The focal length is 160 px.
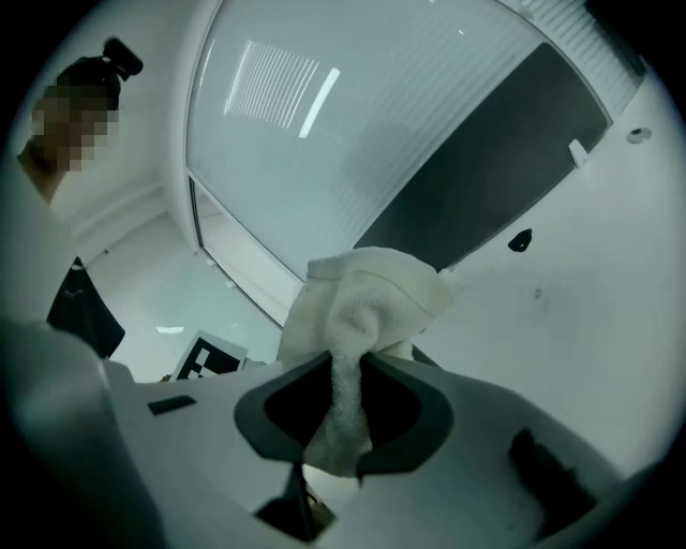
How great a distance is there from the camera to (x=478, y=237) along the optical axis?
1.078ft

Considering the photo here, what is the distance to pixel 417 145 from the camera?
1.062ft

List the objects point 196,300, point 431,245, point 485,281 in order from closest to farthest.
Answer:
point 485,281 < point 431,245 < point 196,300

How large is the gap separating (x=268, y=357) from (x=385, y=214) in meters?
1.47

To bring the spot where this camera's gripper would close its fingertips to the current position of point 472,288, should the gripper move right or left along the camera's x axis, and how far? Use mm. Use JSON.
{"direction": "right", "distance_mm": 270}

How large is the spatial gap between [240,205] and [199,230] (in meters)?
1.04

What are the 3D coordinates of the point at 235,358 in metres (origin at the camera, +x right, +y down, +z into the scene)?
(-0.119, 0.091, 0.142)

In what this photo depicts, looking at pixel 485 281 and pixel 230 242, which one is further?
pixel 230 242

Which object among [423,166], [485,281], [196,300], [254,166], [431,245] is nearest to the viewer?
[485,281]

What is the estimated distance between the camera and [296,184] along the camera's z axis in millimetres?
529

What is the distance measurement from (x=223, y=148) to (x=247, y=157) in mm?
205

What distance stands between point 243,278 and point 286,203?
129.0 centimetres

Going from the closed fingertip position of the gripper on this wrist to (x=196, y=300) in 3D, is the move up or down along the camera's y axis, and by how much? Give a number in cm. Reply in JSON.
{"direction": "down", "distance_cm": 19.7}

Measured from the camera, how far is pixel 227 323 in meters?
1.22

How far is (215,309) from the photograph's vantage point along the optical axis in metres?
1.23

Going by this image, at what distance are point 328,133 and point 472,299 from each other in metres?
0.57

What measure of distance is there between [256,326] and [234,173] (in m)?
1.25

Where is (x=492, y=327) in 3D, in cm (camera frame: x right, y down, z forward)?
(22.6, 8.3, 19.2)

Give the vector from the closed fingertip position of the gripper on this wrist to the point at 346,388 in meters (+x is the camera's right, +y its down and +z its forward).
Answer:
(0.007, 0.024, -0.012)

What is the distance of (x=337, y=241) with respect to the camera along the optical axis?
1.948 ft

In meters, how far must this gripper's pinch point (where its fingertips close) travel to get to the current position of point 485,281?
0.33

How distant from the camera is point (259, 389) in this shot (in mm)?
54

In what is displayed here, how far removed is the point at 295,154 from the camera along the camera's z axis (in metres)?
0.47

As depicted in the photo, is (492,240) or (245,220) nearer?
(492,240)

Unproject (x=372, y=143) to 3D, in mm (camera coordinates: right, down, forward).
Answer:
(71, -352, 365)

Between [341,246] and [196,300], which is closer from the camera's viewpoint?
[341,246]

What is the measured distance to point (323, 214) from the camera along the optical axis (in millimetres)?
555
